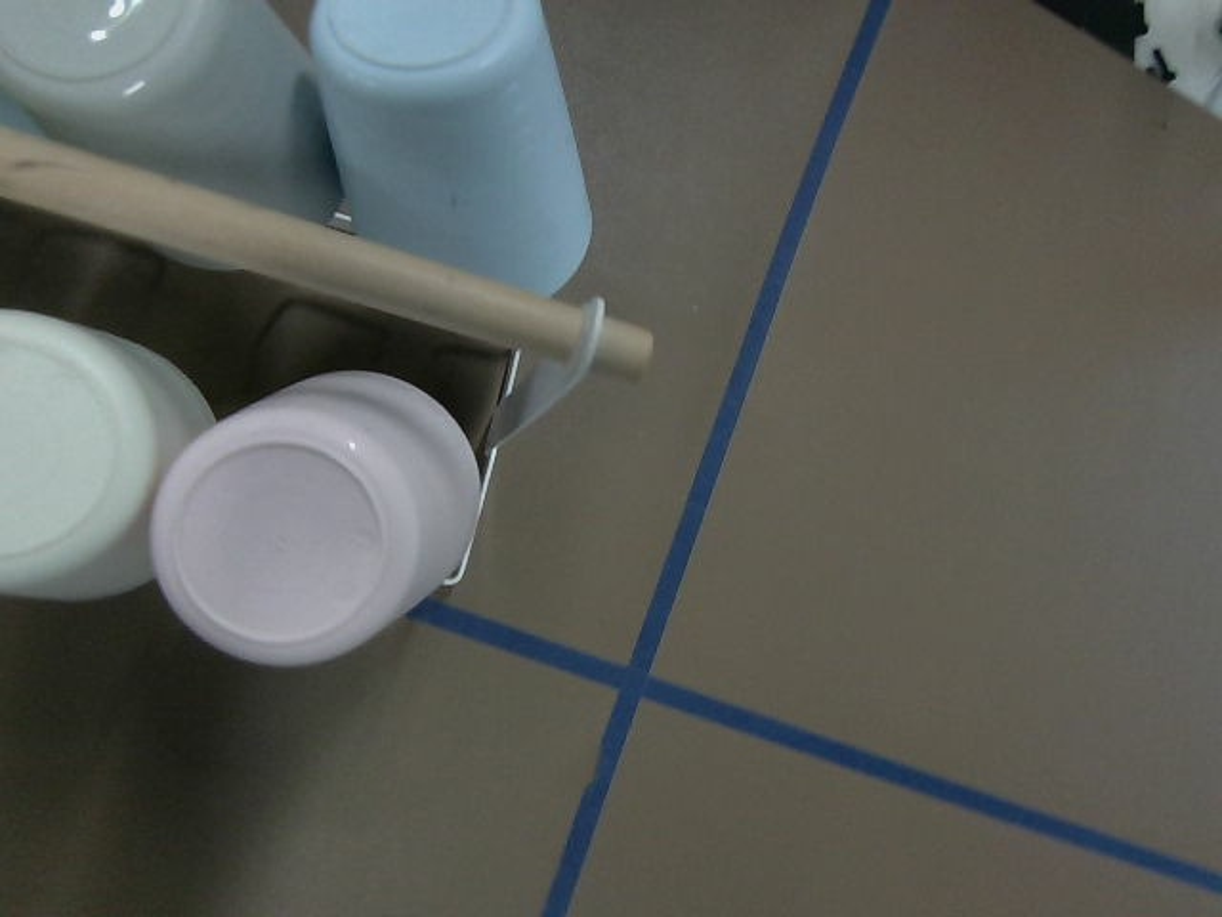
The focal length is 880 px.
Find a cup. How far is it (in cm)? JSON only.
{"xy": [319, 511], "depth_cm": 19.0}
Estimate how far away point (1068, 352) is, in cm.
44.5
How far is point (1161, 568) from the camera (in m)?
0.450
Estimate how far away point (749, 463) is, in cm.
39.3
